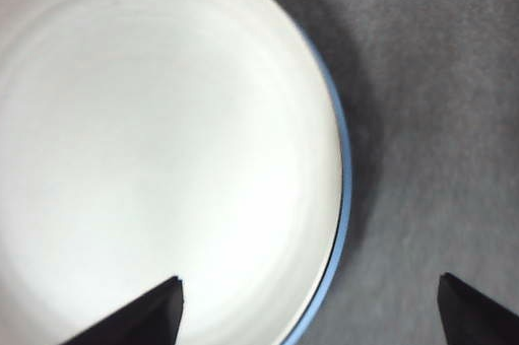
Does the ray from the fingers go within 3 cm of the white plate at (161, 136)?
Answer: No.
In the approach direction, what's the distance between the fingertips and the white plate (centimetres)? Round it. Digits only.
Answer: 12
